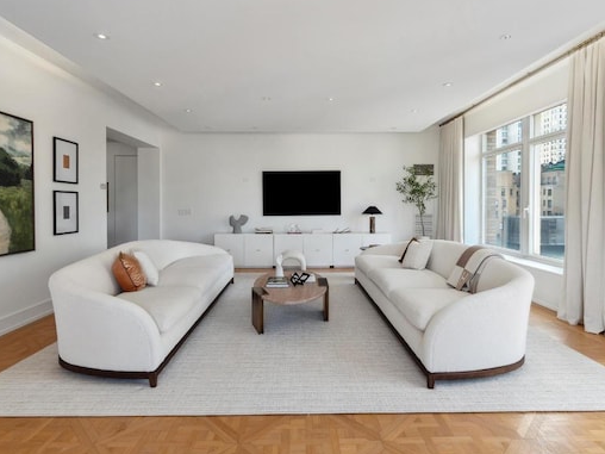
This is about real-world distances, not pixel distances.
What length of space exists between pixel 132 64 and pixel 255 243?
391 centimetres

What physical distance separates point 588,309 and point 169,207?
265 inches

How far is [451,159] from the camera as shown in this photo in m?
6.47

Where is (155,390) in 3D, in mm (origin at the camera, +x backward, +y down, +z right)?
(-2326, 1099, -994)

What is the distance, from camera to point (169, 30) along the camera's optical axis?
260 cm

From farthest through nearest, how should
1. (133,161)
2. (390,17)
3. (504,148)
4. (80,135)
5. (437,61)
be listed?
(133,161), (504,148), (80,135), (437,61), (390,17)

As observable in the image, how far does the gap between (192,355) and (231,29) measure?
2.63 m

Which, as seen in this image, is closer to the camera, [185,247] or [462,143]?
[185,247]

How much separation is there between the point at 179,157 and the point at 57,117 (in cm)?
293

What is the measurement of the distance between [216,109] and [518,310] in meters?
4.32

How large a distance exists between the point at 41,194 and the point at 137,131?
2563 mm

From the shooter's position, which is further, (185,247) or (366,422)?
(185,247)

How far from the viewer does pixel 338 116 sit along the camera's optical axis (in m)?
5.29

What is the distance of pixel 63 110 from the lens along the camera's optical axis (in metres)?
4.11

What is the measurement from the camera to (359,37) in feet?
9.00

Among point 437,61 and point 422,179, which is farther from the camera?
point 422,179

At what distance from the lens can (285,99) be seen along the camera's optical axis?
14.5 feet

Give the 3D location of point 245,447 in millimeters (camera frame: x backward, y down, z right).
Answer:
(-1807, 1147, -295)

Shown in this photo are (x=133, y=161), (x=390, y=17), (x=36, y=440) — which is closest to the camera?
(x=36, y=440)

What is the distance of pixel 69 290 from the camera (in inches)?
94.1

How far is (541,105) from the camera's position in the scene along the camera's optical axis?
4.25 metres

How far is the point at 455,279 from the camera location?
3.36m

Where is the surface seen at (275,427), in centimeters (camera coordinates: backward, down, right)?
(-196, 113, -15)
